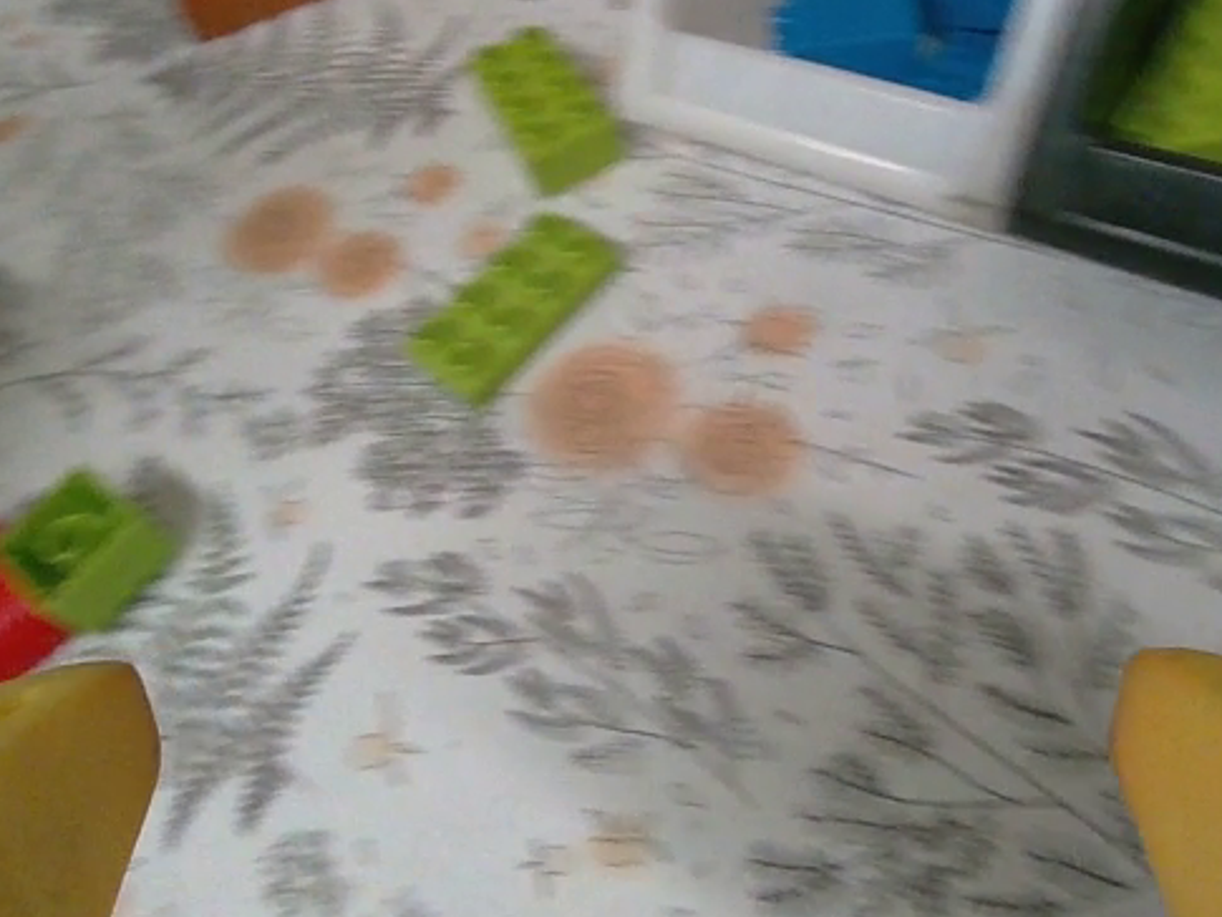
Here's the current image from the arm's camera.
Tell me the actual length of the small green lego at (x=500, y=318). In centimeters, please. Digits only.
6.2

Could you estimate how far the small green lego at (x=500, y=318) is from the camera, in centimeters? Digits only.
28.5

